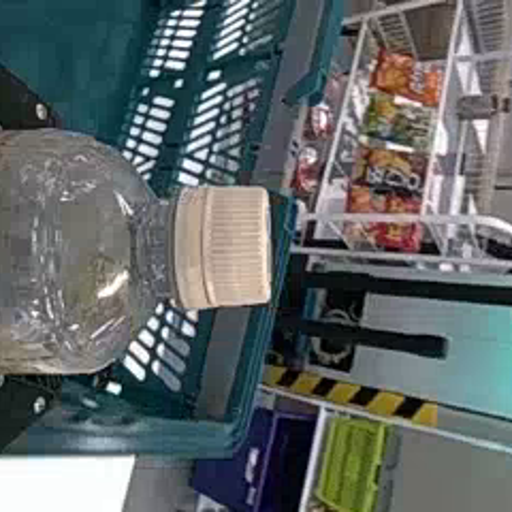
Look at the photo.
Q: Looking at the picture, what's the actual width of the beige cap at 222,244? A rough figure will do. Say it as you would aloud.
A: twenty-five millimetres
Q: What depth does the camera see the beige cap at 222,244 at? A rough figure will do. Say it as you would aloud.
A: one hundred twenty-four millimetres
